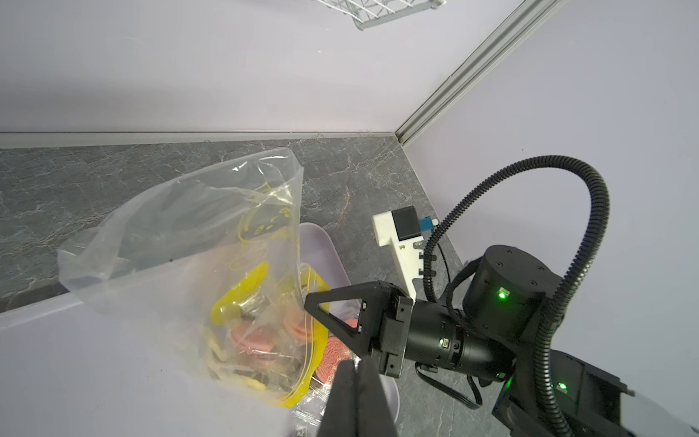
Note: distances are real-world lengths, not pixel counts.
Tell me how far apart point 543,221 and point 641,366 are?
10.27 inches

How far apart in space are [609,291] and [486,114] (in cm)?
36.7

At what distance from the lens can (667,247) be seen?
42.4 centimetres

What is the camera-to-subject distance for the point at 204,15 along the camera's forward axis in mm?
271

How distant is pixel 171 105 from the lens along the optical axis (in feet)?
1.094

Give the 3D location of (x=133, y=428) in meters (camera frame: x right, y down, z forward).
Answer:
(-0.177, 0.161, 0.231)

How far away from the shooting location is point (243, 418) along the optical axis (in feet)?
0.900

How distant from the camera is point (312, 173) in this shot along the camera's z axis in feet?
1.517

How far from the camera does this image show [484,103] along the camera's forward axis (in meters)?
0.573

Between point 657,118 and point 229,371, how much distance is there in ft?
2.111

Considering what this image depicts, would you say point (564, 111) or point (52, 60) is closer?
point (52, 60)

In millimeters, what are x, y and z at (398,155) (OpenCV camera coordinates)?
(111, -133, 631)

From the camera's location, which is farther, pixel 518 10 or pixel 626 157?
pixel 518 10

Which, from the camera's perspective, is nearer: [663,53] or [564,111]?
[663,53]

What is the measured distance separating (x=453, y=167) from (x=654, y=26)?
1.128 ft

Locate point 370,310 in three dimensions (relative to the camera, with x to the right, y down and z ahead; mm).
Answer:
(19, 75, 247)

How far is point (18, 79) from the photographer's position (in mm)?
243

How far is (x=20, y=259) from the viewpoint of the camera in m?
0.236

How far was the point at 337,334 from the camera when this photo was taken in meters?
0.256

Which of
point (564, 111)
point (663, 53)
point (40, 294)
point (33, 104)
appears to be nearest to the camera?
point (40, 294)

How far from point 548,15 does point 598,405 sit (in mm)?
551

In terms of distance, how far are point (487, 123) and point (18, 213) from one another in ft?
2.247

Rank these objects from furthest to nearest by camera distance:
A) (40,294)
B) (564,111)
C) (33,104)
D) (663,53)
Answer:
(564,111)
(663,53)
(33,104)
(40,294)
